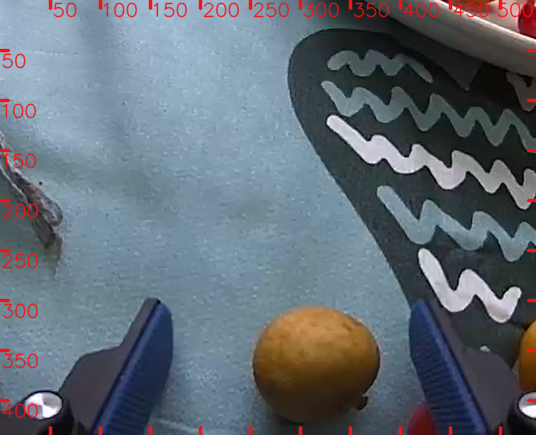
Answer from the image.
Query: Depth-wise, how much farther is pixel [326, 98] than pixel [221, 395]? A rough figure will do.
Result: 55 millimetres
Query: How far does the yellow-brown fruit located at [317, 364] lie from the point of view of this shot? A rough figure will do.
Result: 106 millimetres
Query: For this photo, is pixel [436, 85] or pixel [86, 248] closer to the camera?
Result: pixel [86, 248]
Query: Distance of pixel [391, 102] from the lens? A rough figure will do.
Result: 177 millimetres
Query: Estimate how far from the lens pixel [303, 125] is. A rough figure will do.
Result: 164 millimetres
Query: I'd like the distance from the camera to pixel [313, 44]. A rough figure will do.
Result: 189 millimetres
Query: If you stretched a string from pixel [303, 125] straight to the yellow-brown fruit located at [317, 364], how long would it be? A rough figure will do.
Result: 85 millimetres
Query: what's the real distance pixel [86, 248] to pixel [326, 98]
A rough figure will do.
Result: 95 millimetres
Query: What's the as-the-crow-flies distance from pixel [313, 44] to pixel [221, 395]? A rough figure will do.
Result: 134 millimetres
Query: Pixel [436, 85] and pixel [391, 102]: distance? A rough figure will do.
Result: 25 millimetres
